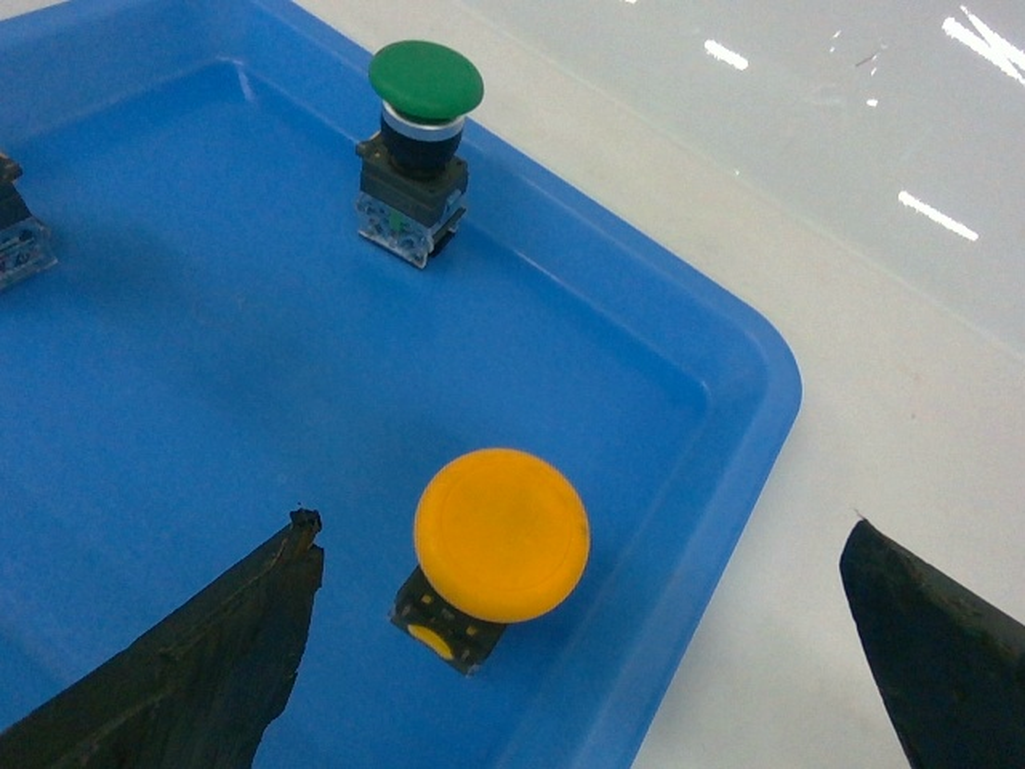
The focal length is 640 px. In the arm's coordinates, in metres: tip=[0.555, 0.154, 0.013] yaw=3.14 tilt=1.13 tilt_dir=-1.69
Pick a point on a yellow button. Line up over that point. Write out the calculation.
Yellow button: pixel (498, 547)
Where the gripper would land: (525, 606)
Gap right in the picture ≈ -0.006 m
Gap up in the picture ≈ 0.012 m
Picture right, in the arm's axes = (cos(yaw), sin(yaw)) = (cos(3.14), sin(3.14)) = (-1.000, 0.002)
Picture up, in the arm's axes = (-sin(yaw), cos(yaw)) = (-0.002, -1.000)
Move = gap right * picture right + gap up * picture up = -0.006 * (-1.000, 0.002) + 0.012 * (-0.002, -1.000) = (0.006, -0.012) m
Target = tip + move = (0.555, 0.154) + (0.006, -0.012) = (0.561, 0.142) m
Length of the move = sqrt(0.006^2 + (-0.012)^2) = 0.013 m
Lined up before the move (within 0.02 m)? 0.013 < 0.02, so yes
